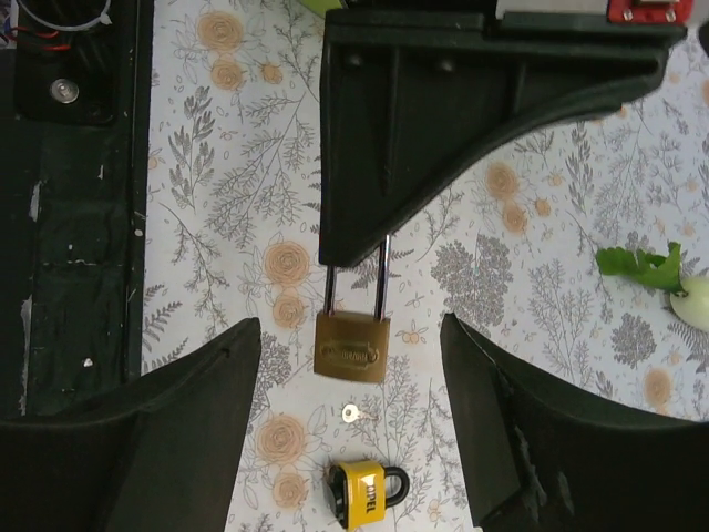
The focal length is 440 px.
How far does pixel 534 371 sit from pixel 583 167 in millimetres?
462

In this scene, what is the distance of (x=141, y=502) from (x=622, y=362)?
515 millimetres

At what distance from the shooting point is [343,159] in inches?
6.07

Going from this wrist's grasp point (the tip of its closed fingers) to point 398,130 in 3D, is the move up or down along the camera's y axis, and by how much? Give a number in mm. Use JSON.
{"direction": "up", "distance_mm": 67}

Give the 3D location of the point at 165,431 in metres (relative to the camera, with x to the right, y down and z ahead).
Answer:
(-0.033, 0.028, 0.075)

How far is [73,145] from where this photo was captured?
343mm

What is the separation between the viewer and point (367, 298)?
1.292 feet

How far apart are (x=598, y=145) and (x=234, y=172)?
404mm

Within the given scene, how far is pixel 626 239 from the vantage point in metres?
0.487

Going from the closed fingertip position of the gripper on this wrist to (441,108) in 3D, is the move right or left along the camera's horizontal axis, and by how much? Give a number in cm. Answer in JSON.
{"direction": "right", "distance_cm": 3.0}

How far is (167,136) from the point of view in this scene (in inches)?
14.24

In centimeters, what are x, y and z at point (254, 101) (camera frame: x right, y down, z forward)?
(-9.0, -15.1, 38.6)

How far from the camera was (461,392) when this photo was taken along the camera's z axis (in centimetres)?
12.1

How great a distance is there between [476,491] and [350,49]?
0.132m

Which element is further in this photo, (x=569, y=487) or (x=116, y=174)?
(x=116, y=174)

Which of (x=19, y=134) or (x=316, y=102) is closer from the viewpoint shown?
(x=19, y=134)

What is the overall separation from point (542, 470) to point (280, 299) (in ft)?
1.039

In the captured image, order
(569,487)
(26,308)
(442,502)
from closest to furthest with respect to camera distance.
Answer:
(569,487), (26,308), (442,502)

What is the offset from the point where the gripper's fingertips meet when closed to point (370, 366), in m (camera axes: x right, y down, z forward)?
(0.008, 0.018, 0.023)

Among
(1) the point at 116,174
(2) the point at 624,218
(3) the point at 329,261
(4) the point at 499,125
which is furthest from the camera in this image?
(2) the point at 624,218

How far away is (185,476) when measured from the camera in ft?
0.275

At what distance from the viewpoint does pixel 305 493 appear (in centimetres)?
35.9

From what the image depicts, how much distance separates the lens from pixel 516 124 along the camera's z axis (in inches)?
5.29

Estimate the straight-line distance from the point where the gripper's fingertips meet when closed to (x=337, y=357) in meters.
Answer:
0.029

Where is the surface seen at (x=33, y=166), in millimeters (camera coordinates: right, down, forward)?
(-248, -80, 332)

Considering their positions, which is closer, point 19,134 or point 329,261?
point 329,261

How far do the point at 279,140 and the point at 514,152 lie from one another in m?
0.246
